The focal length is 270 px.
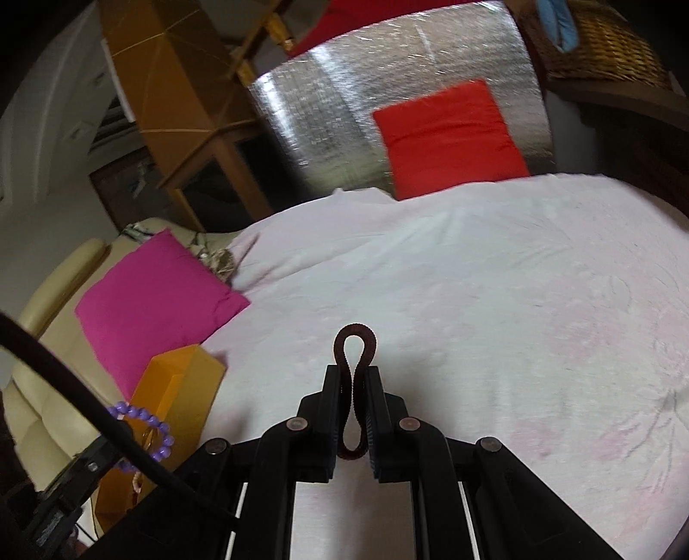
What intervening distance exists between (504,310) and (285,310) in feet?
1.135

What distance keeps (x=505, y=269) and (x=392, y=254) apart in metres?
0.199

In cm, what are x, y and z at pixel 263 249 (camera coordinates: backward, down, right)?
(-63.6, -13.6, -21.4)

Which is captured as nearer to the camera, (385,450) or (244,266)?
(385,450)

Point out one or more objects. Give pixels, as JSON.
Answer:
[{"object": "dark ribbed band", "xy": [354, 345]}]

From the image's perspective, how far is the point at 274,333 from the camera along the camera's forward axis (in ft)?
1.354

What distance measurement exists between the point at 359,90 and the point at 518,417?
98.1 cm

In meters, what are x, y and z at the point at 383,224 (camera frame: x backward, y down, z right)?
(-0.538, -0.165, 0.072)

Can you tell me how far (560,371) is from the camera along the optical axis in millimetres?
171

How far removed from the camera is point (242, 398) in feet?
1.061

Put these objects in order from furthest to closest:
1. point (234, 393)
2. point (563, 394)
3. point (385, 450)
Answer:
point (234, 393) → point (563, 394) → point (385, 450)

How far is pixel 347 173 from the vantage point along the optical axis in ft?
3.090

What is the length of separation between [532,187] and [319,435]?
0.607 meters

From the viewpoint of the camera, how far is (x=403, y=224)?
51.8 cm

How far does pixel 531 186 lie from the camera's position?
43.1 centimetres

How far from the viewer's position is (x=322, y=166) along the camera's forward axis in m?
0.940

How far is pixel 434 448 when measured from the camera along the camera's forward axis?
0.066m

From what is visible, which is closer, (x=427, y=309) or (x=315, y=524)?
(x=315, y=524)
